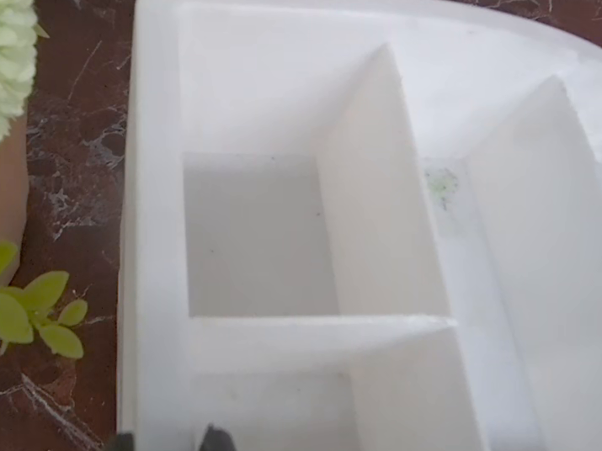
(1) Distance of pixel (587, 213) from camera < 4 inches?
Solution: No
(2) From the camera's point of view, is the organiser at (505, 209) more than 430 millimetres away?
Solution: No
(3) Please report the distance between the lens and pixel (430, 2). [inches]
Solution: Close to 5.5 inches.
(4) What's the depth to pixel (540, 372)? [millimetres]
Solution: Depth: 173 millimetres.
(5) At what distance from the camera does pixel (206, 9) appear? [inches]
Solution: Roughly 4.7 inches.
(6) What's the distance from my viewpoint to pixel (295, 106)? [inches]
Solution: 6.0 inches.
